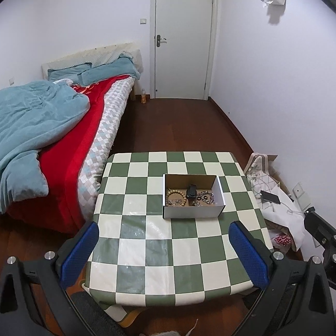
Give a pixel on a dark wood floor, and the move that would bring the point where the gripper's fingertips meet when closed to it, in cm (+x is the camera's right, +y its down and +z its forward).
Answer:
[174, 124], offset (8.4, -53.8, 162.7)

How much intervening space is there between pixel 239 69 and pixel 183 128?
0.955 m

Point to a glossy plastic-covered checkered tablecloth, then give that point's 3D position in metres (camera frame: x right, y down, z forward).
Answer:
[135,248], at (-0.088, 0.220, 0.391)

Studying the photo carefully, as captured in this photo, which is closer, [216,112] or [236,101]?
[236,101]

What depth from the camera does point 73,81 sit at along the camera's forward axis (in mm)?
1569

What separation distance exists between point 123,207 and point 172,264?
0.233 m

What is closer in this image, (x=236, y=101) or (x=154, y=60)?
(x=236, y=101)

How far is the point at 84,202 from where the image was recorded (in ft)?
1.710

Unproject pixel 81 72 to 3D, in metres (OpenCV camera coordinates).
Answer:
(-1.155, -1.328, 1.635)

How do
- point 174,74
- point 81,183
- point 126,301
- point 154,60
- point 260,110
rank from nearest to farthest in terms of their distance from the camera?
point 126,301 → point 81,183 → point 260,110 → point 154,60 → point 174,74

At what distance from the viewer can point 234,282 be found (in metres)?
0.320

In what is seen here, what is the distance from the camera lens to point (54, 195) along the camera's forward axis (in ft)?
1.613

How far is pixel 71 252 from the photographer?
0.068 m

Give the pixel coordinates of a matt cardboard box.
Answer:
[193,206]

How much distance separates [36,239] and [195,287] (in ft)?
3.429

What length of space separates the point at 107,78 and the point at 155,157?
59.95 inches

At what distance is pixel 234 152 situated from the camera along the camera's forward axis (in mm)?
1461

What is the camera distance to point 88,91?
1.279m

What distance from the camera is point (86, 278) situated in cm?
30.7

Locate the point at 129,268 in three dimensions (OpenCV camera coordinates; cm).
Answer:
(-9.8, 26.2, 34.7)
